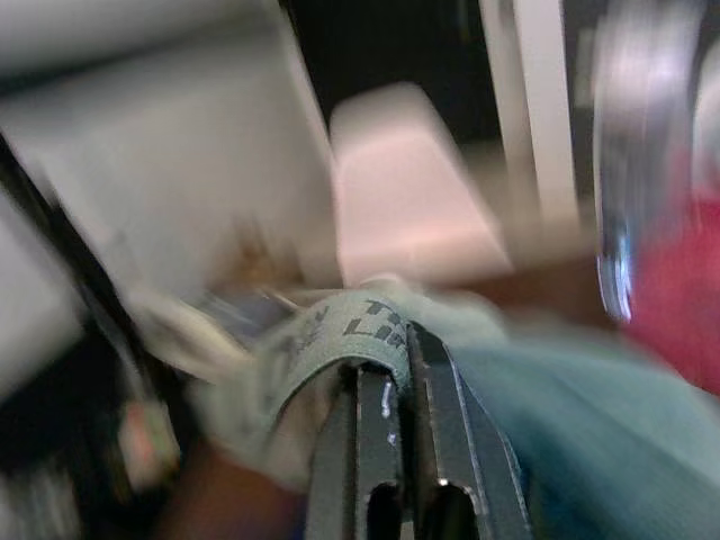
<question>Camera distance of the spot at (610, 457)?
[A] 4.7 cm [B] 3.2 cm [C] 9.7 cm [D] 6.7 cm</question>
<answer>C</answer>
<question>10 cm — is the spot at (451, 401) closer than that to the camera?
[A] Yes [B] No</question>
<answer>A</answer>
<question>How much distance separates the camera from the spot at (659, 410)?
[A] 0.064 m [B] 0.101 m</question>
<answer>B</answer>
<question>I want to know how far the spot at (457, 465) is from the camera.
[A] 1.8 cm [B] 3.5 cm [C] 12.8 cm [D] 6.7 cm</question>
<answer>D</answer>
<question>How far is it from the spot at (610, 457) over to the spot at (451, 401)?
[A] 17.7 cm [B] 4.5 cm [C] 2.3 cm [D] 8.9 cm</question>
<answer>B</answer>
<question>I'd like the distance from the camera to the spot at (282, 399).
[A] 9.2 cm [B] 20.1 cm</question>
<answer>A</answer>
